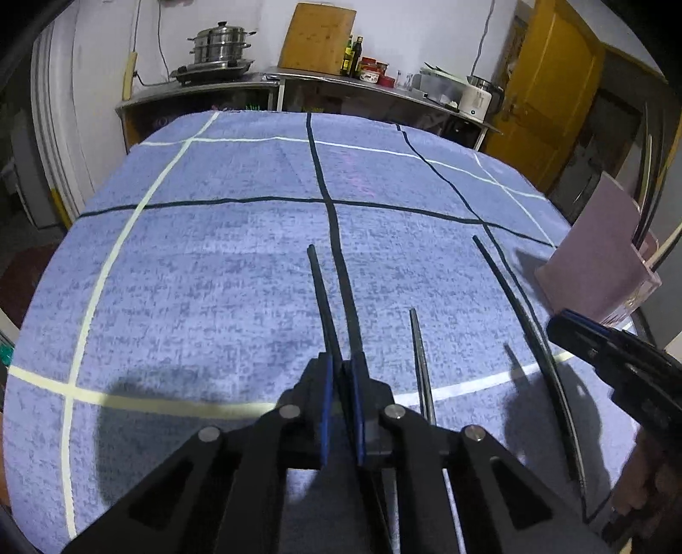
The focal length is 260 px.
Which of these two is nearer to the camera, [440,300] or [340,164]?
[440,300]

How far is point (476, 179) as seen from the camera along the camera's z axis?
34.0cm

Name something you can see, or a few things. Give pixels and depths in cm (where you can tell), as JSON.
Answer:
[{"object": "wooden cutting board", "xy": [317, 36]}, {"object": "black chopstick", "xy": [322, 293], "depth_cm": 15.2}, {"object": "steamer pot", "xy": [219, 46]}, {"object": "silver chopstick", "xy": [420, 362], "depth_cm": 13.6}, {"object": "yellow door", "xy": [554, 85]}]

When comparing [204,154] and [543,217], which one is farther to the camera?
[543,217]

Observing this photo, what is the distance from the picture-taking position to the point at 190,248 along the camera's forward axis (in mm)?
151

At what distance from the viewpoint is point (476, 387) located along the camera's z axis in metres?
0.132

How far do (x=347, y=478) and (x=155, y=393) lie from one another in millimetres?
96

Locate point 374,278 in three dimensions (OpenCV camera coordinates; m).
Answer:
(0.023, -0.009, 0.167)

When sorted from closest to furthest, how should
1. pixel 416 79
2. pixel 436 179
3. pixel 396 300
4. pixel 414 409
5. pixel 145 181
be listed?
pixel 414 409, pixel 396 300, pixel 145 181, pixel 436 179, pixel 416 79

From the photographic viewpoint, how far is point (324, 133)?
32.4 cm

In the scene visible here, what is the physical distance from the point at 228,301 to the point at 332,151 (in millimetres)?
235

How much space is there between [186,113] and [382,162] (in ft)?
3.716

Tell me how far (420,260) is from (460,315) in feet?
0.170

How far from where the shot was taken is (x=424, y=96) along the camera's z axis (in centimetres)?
107.2

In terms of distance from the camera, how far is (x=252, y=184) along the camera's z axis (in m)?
0.208

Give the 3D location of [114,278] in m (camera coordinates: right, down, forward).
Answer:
(-0.143, -0.009, 0.124)

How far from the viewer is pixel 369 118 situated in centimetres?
122.5

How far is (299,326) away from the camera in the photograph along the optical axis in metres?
0.136
